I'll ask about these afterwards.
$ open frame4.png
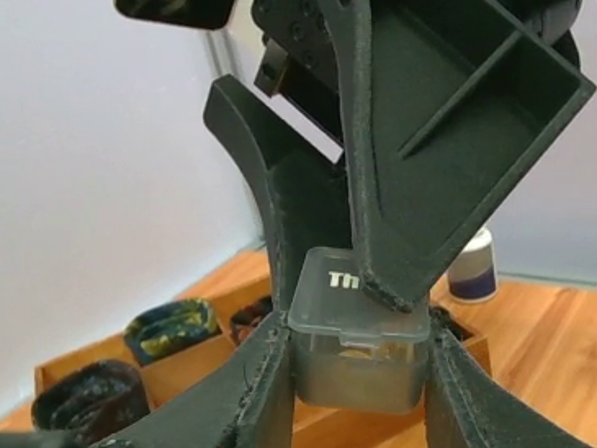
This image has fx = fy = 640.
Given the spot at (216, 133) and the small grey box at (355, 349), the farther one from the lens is the spot at (216, 133).
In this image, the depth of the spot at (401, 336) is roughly 12 cm.
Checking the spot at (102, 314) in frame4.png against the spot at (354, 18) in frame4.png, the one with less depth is the spot at (354, 18) in frame4.png.
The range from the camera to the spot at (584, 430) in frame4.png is 44 cm.
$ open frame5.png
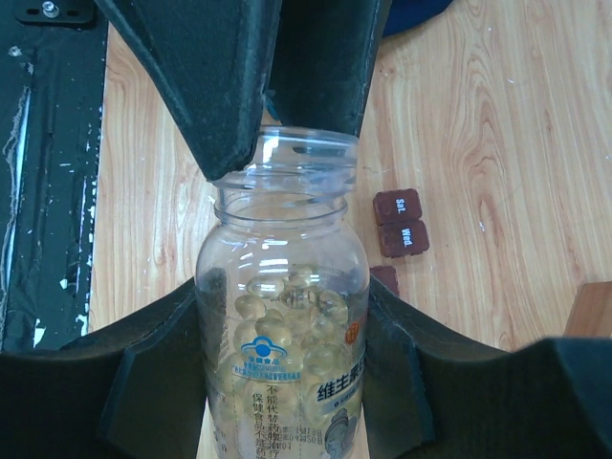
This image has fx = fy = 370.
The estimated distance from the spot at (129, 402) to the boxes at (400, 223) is 28 cm.
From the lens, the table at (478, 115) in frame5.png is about 38 cm away.
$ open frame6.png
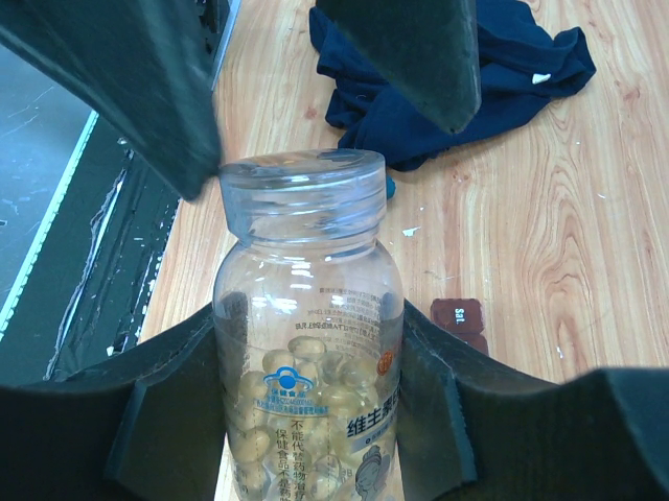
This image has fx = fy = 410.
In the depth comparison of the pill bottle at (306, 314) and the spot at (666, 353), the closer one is the pill bottle at (306, 314).
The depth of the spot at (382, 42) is 14 cm.
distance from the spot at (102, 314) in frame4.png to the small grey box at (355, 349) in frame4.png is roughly 71 cm
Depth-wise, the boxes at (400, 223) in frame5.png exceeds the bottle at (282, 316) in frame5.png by 23 cm.
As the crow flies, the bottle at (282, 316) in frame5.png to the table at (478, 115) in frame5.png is 37 cm.
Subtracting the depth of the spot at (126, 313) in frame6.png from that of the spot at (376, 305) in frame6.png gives -26 cm.
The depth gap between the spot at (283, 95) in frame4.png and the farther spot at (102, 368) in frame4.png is 33 cm.
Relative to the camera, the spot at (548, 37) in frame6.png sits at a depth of 41 cm.
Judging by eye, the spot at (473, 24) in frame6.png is 12 cm from the camera.
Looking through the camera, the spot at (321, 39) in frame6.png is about 47 cm away.
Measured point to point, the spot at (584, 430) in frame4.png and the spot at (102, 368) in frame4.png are 40 cm apart.
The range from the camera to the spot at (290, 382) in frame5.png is 9 cm.
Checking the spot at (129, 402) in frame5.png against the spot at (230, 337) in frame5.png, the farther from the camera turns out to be the spot at (230, 337) in frame5.png.
